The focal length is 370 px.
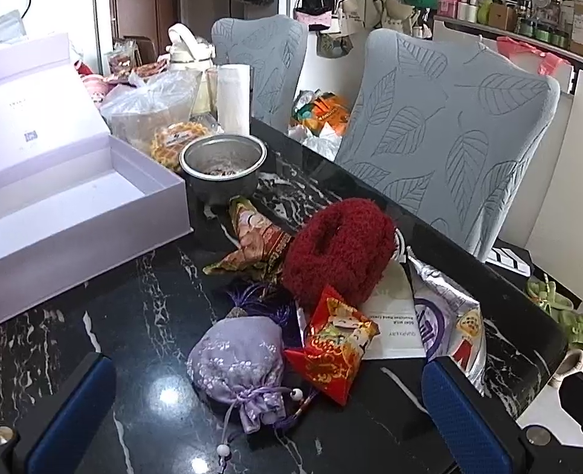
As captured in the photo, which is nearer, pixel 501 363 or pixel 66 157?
pixel 501 363

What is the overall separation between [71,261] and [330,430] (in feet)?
0.823

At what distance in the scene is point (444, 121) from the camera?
62.1 cm

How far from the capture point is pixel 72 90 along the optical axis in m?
0.477

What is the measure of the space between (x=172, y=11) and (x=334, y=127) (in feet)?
8.736

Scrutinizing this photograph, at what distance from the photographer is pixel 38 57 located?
0.468 meters

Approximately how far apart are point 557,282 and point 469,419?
5.727 ft

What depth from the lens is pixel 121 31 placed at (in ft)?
10.475

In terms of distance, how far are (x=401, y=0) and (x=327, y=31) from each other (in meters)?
0.722

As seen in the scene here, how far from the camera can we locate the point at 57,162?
42.2cm

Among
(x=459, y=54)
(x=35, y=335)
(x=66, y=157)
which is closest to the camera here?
(x=35, y=335)

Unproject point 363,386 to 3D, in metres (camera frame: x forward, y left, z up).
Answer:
(0.234, -0.050, -0.101)

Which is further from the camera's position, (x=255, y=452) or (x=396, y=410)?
(x=396, y=410)

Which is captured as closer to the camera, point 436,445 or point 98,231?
point 436,445

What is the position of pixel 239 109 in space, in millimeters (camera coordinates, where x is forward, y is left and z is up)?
(536, 77, 193)

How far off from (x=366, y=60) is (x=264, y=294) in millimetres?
651

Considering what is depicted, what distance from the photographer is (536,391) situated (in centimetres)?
23.2

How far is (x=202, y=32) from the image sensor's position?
3182mm

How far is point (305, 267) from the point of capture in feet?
0.829

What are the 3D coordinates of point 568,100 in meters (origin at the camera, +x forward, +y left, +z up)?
(1.073, -1.088, 0.535)

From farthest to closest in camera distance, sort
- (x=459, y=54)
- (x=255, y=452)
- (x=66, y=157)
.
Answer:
(x=459, y=54) > (x=66, y=157) > (x=255, y=452)

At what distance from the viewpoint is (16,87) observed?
438 mm

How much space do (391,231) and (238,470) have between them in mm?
205
